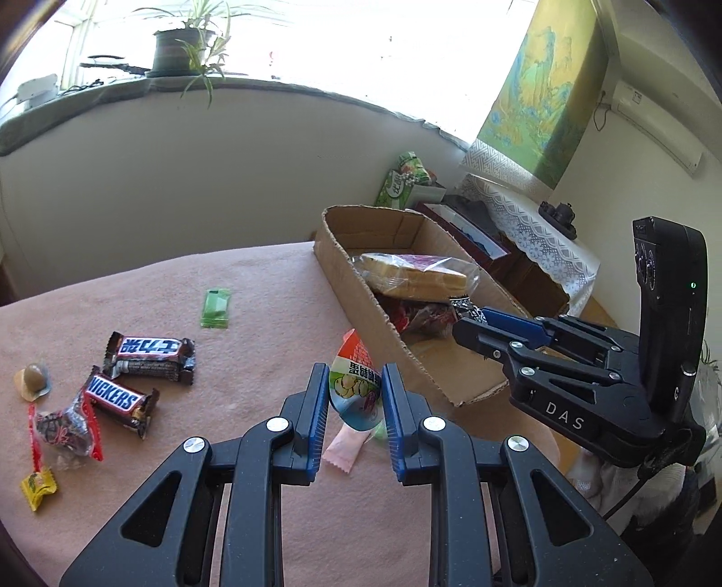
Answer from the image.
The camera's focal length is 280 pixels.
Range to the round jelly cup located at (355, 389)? 10.7 centimeters
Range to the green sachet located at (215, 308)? 22.9 centimeters
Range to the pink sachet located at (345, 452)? 17.8 centimeters
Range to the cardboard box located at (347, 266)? 24.7 centimeters
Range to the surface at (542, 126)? 103.1 centimeters
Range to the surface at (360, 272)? 29.0 centimeters
